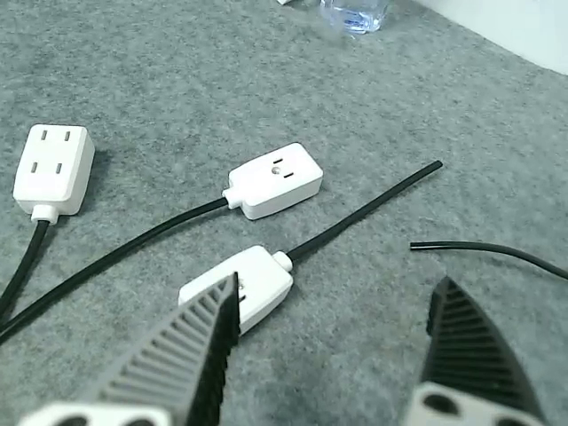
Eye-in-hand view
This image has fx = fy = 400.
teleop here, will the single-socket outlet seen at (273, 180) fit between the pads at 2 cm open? No
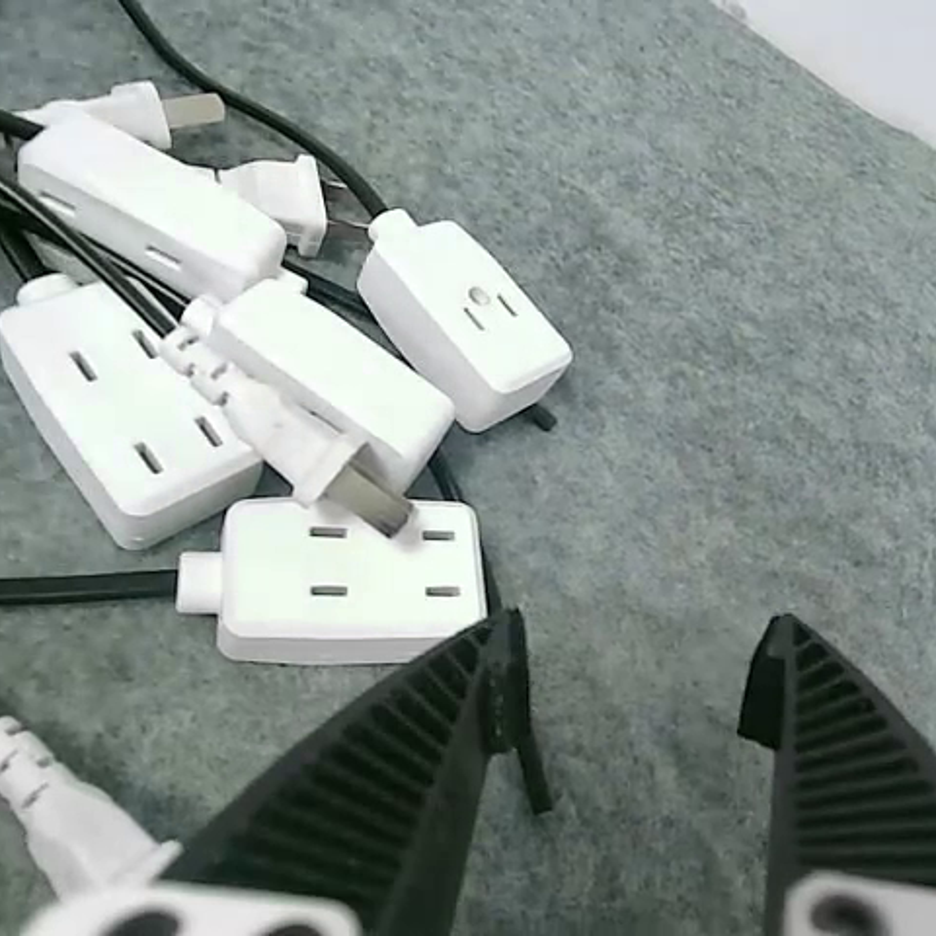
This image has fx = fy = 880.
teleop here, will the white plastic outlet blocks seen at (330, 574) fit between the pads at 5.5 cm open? Yes
